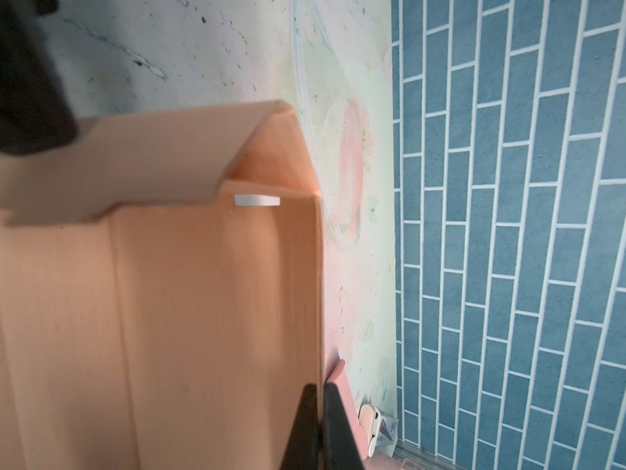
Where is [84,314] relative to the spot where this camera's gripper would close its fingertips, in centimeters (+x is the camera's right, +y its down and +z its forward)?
(-9.5, -2.3, 1.8)

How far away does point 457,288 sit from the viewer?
53.9cm

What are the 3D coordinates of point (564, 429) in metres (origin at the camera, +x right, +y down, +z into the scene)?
(0.485, 0.350, 0.487)

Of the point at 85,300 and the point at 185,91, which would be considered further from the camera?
the point at 185,91

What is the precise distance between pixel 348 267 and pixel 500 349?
0.398 m

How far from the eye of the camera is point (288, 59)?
24.6 cm

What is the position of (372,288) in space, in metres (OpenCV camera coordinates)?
(0.105, 0.088, 0.459)

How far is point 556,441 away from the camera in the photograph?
500 mm

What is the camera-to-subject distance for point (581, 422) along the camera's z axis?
47.0cm

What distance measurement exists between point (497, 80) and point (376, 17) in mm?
218

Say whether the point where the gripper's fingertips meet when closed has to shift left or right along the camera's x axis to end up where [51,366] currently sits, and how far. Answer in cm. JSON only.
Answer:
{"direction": "left", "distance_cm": 10.3}

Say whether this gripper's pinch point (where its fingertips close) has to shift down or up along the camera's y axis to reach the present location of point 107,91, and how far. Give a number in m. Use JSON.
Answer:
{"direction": "up", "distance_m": 0.118}

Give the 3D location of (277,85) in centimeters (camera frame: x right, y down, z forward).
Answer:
(-3.0, -12.1, 23.5)

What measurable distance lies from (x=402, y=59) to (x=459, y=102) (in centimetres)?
13.2

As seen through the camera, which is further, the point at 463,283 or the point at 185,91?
the point at 463,283

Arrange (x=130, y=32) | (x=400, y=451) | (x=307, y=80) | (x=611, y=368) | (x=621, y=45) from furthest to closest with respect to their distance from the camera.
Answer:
(x=400, y=451)
(x=611, y=368)
(x=621, y=45)
(x=307, y=80)
(x=130, y=32)

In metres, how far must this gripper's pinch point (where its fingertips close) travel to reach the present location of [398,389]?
0.701

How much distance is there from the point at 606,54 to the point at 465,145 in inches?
7.43

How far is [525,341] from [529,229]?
20.4 cm

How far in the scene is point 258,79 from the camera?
0.709ft

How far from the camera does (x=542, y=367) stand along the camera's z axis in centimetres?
48.6

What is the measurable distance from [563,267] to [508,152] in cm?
20.2

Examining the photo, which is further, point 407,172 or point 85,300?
point 407,172

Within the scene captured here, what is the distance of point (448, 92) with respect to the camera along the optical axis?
477 mm

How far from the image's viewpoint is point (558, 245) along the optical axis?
43.5cm

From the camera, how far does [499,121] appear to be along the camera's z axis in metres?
0.446

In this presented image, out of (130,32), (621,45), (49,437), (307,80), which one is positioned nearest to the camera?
(49,437)
